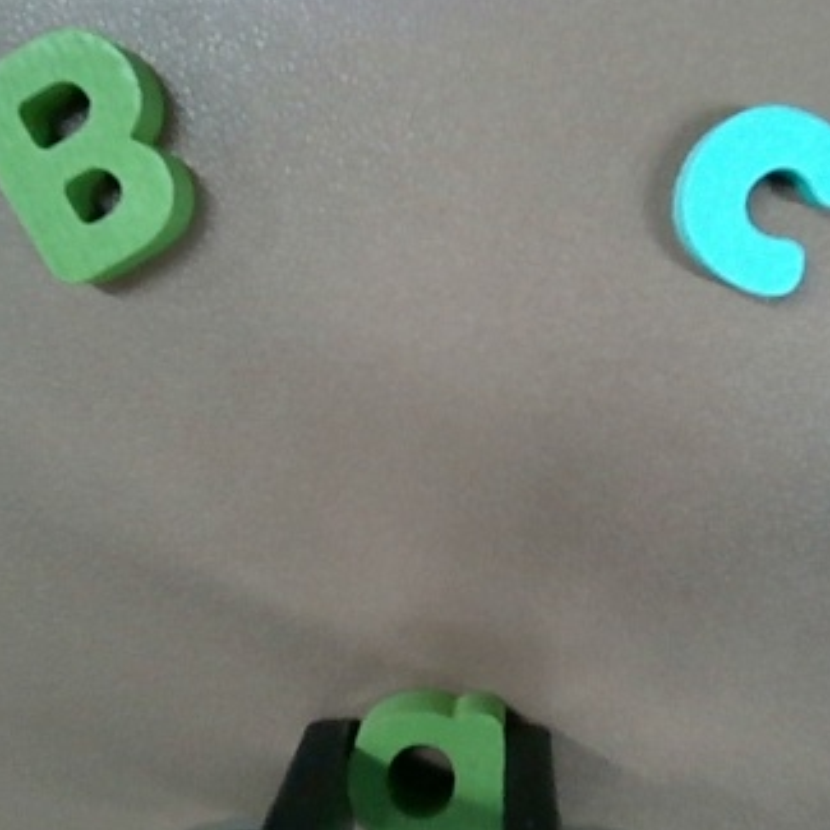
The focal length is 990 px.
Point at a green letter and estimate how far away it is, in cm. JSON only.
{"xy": [62, 116], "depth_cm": 14.0}
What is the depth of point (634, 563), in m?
0.150
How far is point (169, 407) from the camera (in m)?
0.147
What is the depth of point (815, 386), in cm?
14.4
